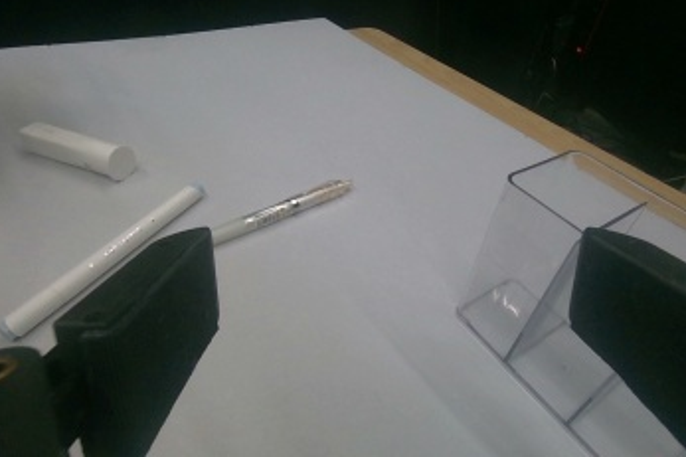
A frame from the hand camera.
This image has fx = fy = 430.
> Is the white cylindrical tube located at (82, 151)'s width bigger than 40 mm?
no
> how long is the thing, the white cylindrical tube located at (82, 151)
Roughly is fine.
91 mm
